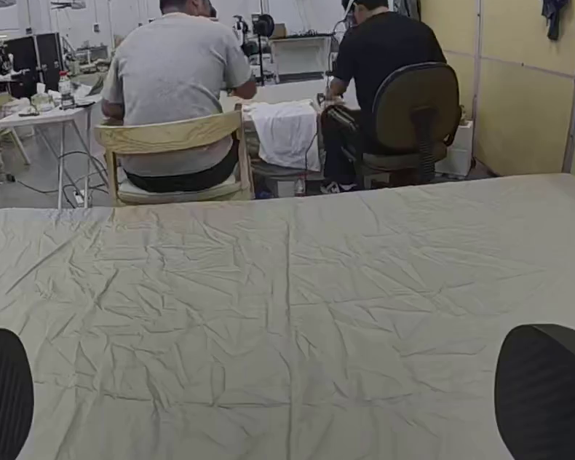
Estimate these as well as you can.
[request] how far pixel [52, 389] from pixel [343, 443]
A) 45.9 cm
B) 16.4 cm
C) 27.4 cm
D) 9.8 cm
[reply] A) 45.9 cm
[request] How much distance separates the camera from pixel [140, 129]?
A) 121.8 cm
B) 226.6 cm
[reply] A) 121.8 cm
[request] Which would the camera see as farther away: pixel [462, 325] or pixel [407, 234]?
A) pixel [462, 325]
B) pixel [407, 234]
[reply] B) pixel [407, 234]
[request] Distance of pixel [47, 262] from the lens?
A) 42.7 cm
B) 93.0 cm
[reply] B) 93.0 cm
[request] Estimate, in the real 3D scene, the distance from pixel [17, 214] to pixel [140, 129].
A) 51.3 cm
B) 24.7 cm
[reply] A) 51.3 cm
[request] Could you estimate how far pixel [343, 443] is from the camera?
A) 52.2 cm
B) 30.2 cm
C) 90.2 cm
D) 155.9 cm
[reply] A) 52.2 cm
